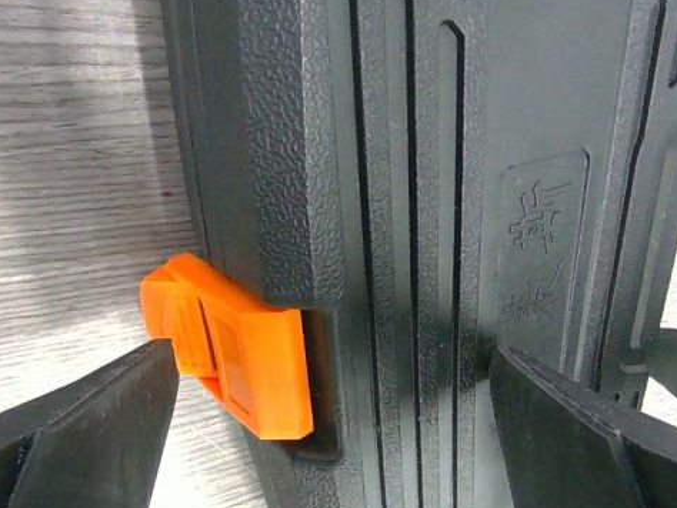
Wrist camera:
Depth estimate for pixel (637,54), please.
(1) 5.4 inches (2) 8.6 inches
(1) 5.4 inches
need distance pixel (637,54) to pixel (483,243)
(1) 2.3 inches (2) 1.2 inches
(1) 2.3 inches
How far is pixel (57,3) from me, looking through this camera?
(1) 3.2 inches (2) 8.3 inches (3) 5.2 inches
(3) 5.2 inches
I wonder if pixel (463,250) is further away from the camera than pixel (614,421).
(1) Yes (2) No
(1) Yes
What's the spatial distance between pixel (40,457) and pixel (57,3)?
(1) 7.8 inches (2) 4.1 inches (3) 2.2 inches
(2) 4.1 inches
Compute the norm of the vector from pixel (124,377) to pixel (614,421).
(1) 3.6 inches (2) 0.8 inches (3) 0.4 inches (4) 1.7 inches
(1) 3.6 inches
